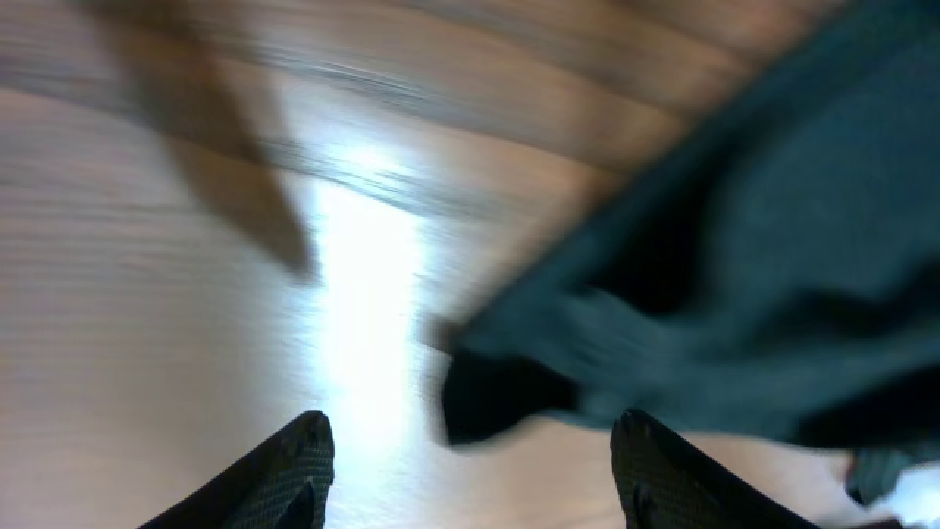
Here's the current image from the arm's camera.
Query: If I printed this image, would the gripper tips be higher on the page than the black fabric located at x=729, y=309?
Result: No.
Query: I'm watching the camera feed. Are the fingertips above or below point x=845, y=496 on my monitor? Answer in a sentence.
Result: In the 2D image, the fingertips are above point x=845, y=496.
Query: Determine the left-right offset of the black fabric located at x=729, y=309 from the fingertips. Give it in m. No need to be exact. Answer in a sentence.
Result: The arm's lateral step to align the jaws with the black fabric located at x=729, y=309 is 0.08 m right.
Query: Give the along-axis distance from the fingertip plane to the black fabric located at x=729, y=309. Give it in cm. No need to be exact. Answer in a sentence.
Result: In the gripper's forward direction, the gap from the tips to the black fabric located at x=729, y=309 measures 6 cm.
